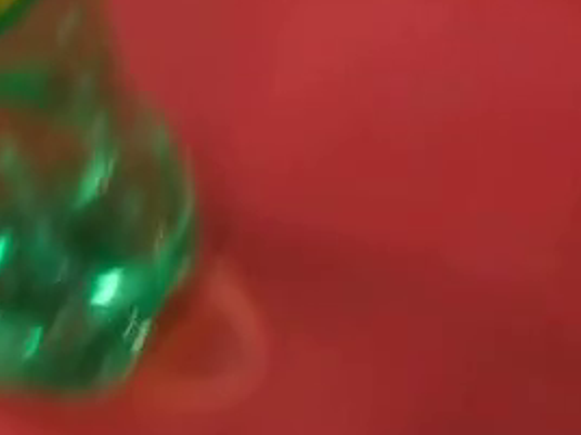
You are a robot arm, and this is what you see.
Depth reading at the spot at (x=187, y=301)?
25.3 centimetres

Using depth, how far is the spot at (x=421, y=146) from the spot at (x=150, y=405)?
7.6 centimetres

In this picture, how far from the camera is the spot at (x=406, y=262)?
25.4 centimetres

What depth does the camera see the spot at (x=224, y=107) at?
27.8 centimetres

